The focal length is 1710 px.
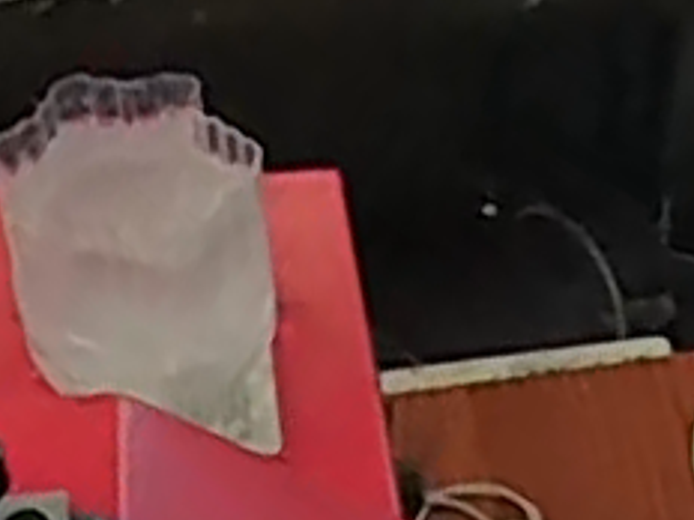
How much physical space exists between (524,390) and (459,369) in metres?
0.037

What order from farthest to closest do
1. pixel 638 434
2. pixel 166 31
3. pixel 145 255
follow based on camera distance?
1. pixel 166 31
2. pixel 638 434
3. pixel 145 255

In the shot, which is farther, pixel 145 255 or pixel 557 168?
pixel 557 168

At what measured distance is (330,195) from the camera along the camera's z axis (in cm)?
58.1

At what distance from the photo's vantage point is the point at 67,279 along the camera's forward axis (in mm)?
490

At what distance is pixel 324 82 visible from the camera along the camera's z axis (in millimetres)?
1198

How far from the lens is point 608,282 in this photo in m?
1.273

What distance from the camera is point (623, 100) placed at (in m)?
1.311

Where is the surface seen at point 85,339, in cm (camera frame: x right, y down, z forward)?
(-7.4, 2.3, 49.8)

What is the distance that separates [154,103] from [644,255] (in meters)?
0.819

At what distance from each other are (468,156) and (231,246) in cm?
77.5

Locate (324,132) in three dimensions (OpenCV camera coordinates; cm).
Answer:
(-1.6, -9.1, 122.2)

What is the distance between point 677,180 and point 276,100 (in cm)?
34.4

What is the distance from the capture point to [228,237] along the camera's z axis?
49.2cm

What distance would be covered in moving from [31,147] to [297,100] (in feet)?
2.325

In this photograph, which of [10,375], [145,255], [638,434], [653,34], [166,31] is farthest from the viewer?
[653,34]

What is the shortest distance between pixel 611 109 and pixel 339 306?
80.5cm

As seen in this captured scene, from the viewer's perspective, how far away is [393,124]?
1235 mm

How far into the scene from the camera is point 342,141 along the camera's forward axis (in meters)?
1.233

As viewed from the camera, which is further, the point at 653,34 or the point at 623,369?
the point at 653,34

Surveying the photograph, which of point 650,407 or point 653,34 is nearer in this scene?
point 650,407

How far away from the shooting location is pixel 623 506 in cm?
70.5

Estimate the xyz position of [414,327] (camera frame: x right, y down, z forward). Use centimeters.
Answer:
(5.0, 5.0, 127.9)
